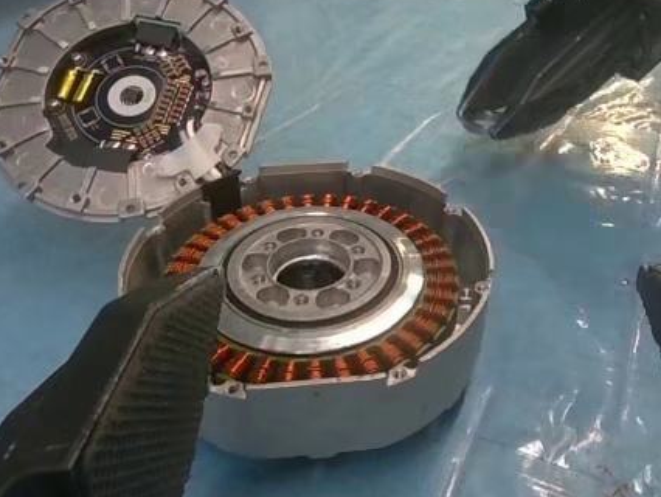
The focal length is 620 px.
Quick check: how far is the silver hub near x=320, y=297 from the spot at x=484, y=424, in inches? About 2.1 in
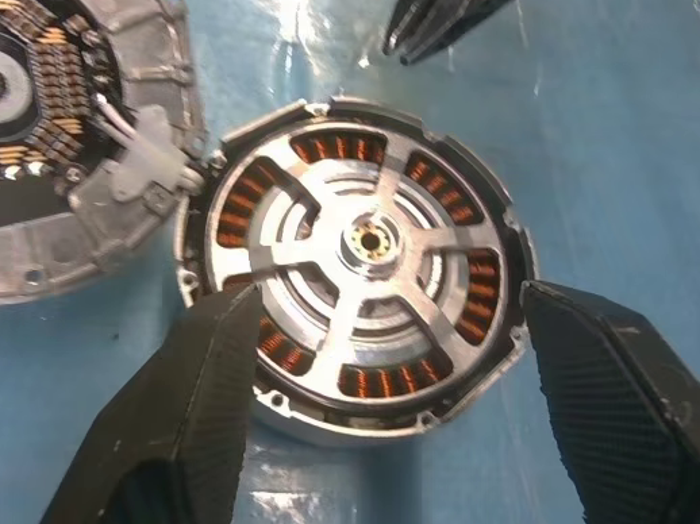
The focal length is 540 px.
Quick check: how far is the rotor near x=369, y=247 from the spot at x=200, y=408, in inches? About 3.1 in
